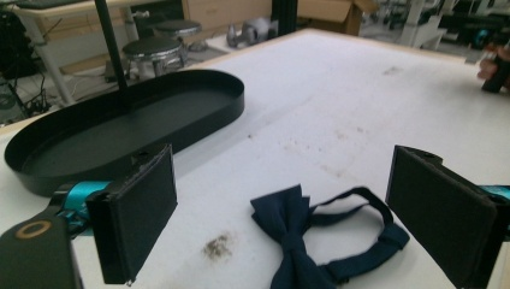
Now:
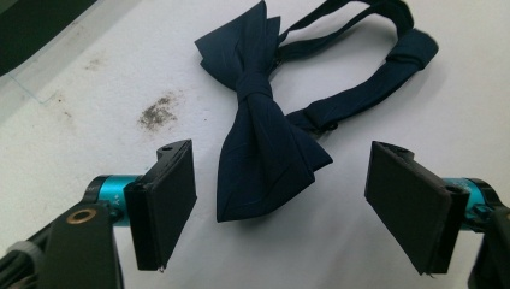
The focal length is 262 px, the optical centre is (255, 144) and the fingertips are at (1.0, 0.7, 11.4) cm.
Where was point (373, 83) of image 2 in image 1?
[371, 254]
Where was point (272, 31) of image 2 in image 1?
[305, 205]
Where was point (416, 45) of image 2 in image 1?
[396, 233]
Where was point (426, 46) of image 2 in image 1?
[402, 235]
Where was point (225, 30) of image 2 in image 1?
[273, 197]
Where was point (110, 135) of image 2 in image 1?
[178, 257]
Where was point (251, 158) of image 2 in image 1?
out of view
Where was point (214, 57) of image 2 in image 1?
[265, 215]
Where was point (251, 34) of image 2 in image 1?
[293, 205]
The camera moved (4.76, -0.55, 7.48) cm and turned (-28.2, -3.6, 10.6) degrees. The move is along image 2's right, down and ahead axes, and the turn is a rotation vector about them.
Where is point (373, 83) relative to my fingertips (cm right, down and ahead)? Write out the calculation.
Match in image 1: (371, 254)
Lens distortion: small, but the point shifts too little to triangulate reliably
Depth by eye ≈ 13.0 cm
Right of the camera = (x - centre x) * depth / focal length = (373 - 255) * 13.0 / 262 = 5.9 cm
Down from the camera = (y - centre y) * depth / focal length = (83 - 144) * 13.0 / 262 = -3.0 cm
Offset = (right, down, depth) - fingertips = (5.9, -3.0, 13.0) - (1.0, 0.7, 11.4) = (4.9, -3.7, 1.6) cm
Between the fingers? no
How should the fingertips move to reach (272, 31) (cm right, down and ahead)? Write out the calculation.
Match in image 1: (305, 205)
Lens distortion: small
Without the rotation = (305, 205) rotated by (28.2, 3.6, -10.6) degrees = (322, 62)
Shift in x = 322 - 272 = 50 px
Pixels from centre = 322 - 255 = 67 px
Depth = (focal length * move right - pixels from centre * move ahead) / shift = (262 * 4.76 - 67 * 7.48) / 50 = (1247.12 - 501.16) / 50 = 745.96 / 50 = 14.9 cm
Right of the camera = (x - centre x) * depth / focal length = (272 - 255) * 14.9 / 262 = 1.0 cm
Down from the camera = (y - centre y) * depth / focal length = (31 - 144) * 14.9 / 262 = -6.4 cm
Offset = (right, down, depth) - fingertips = (1.0, -6.4, 14.9) - (1.0, 0.7, 11.4) = (0.0, -7.1, 3.5) cm
Between the fingers? no
